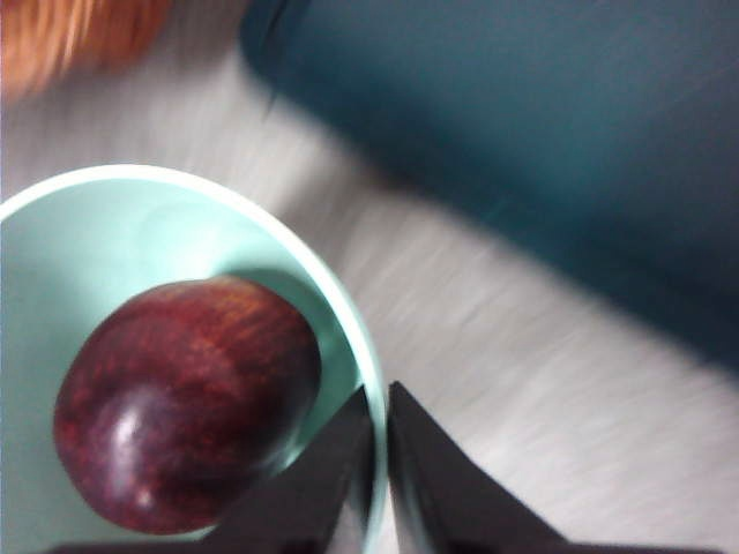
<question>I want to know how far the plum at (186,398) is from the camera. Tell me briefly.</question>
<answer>Maybe 11.1 centimetres.</answer>
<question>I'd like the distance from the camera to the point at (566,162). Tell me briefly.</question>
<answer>19.1 centimetres from the camera.</answer>
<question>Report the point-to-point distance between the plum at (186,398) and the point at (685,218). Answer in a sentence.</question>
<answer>My estimate is 17.1 centimetres.</answer>
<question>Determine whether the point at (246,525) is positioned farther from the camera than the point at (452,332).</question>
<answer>No</answer>
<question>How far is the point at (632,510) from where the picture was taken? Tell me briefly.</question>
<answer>About 18.6 centimetres.</answer>
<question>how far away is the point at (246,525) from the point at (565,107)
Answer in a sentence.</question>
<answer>I'd say 17.7 centimetres.</answer>
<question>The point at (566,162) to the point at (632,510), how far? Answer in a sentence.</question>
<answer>It's about 12.7 centimetres.</answer>
